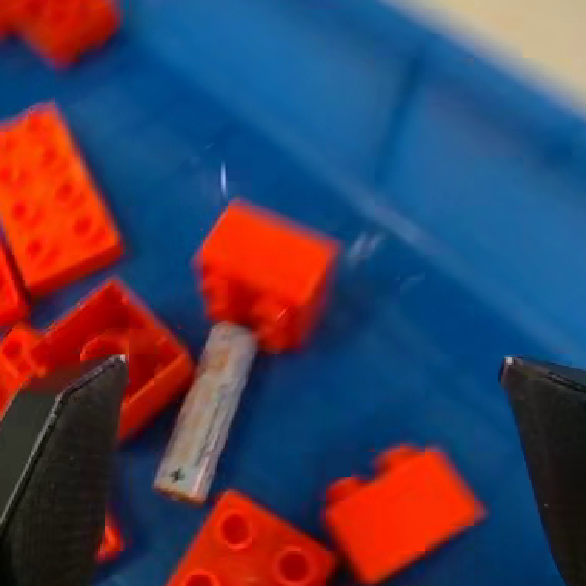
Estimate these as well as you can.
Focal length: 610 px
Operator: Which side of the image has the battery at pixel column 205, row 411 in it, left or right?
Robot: left
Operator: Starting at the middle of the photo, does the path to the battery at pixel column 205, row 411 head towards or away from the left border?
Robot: towards
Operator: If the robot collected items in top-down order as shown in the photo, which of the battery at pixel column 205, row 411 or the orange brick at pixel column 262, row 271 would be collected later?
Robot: the battery
